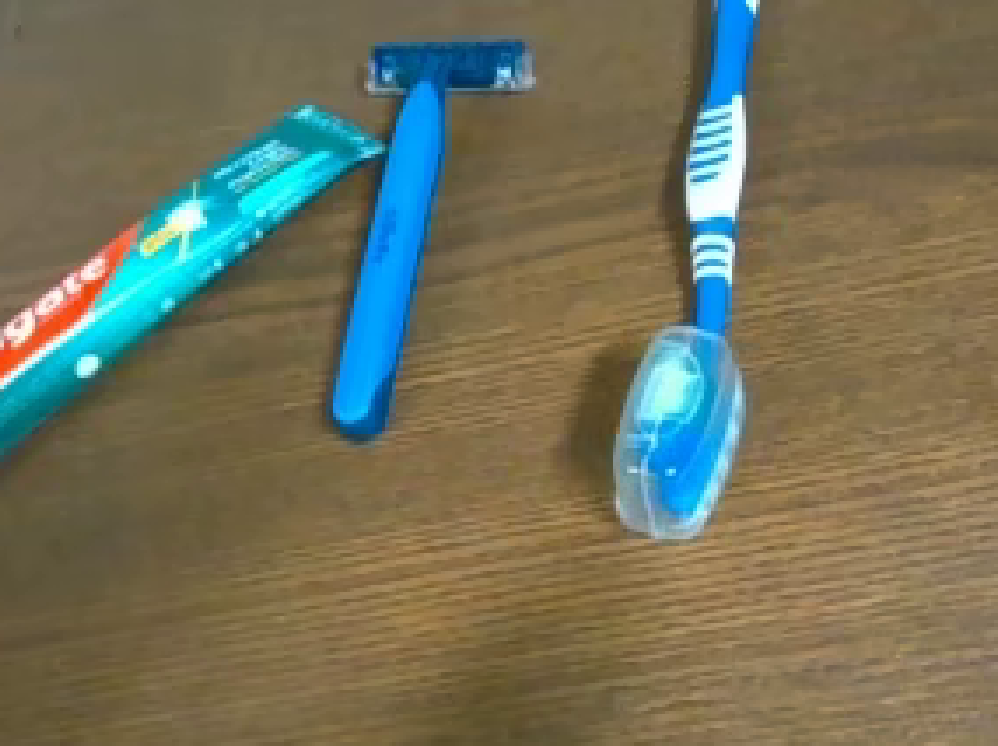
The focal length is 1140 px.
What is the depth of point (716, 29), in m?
0.291
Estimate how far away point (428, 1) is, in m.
0.320
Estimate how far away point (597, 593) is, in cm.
21.3
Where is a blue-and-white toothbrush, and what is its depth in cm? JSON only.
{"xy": [674, 432], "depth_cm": 20.7}
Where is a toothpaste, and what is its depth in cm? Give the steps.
Pixel: (5, 387)
Opposite edges: (68, 273), (127, 347)
Size in the image = √((127 - 68)² + (347 - 273)²) = 95 px
Physical size ≈ 2.2 cm
Depth = focal length × physical size / size in the image = 1140 × 2.2 / 95 = 26.4 cm
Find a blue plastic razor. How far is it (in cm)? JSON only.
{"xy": [418, 71], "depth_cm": 29.5}
